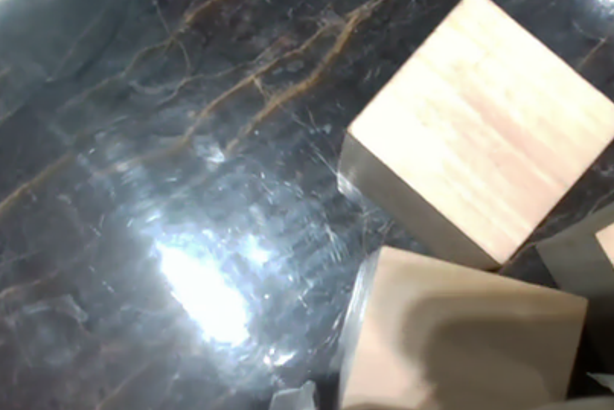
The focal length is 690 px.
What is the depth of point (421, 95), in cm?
20.4
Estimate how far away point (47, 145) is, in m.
0.26
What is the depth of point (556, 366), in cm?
19.5
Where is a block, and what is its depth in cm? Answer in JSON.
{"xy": [486, 125], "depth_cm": 20.3}
